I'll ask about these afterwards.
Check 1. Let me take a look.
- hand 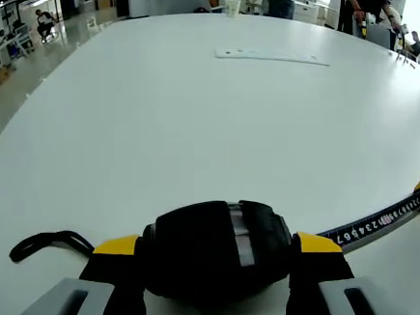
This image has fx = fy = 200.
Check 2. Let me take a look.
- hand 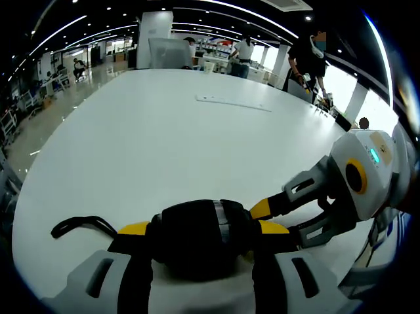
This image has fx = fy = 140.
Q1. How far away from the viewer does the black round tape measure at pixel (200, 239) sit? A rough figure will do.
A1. 3 inches

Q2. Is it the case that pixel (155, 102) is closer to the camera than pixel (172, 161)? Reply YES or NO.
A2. NO

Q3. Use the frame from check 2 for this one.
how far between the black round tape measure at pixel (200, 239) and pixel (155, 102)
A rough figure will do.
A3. 16 inches

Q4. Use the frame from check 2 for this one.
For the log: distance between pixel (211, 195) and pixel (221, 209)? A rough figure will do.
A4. 4 inches

